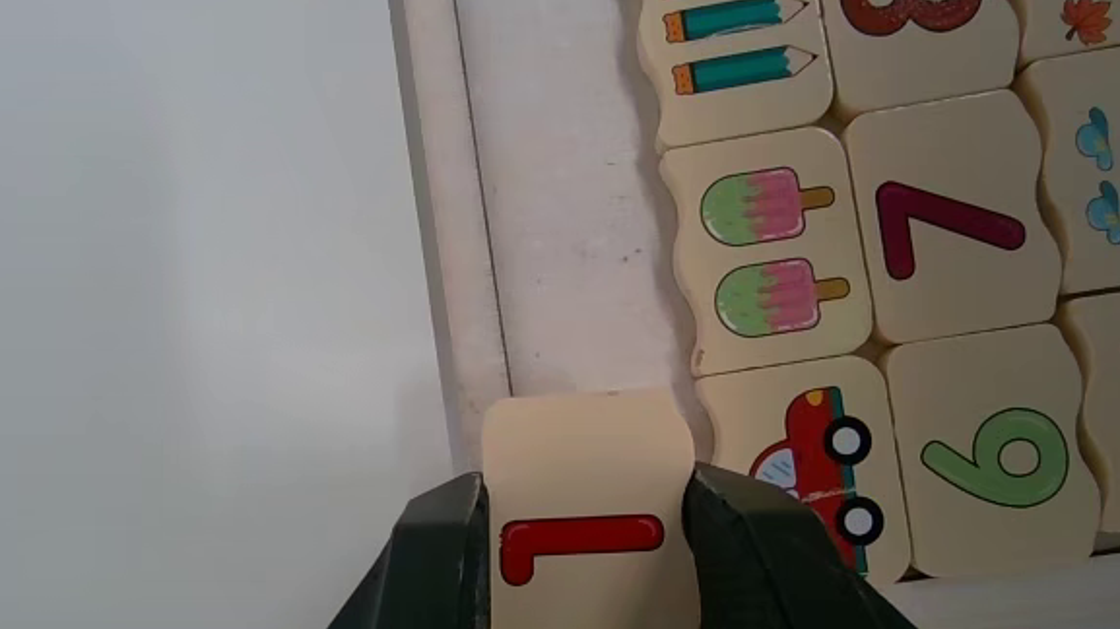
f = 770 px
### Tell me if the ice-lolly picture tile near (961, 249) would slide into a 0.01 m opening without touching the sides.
nope

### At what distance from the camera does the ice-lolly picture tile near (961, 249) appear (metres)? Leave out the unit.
0.115

